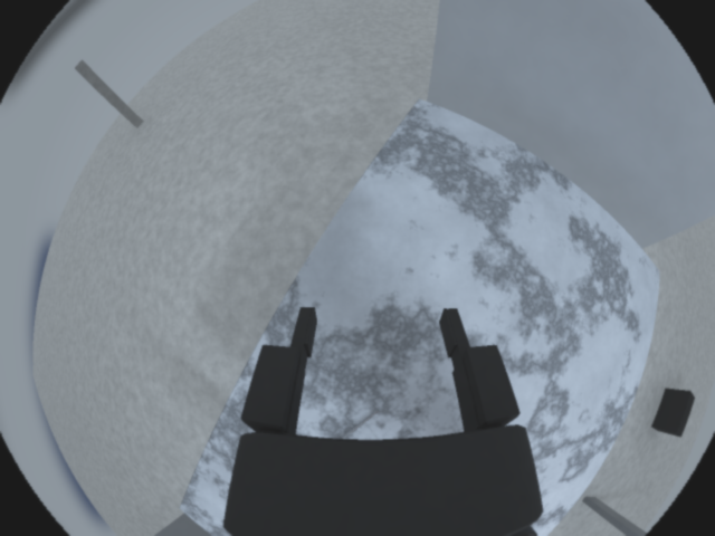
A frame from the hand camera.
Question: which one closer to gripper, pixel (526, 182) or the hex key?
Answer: The hex key

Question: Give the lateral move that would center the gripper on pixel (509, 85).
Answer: Right by 21.7 cm

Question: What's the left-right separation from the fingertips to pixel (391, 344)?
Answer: Right by 2.1 cm

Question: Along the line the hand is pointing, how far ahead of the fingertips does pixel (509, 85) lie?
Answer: 28.9 cm

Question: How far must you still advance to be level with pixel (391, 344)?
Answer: 5.6 cm

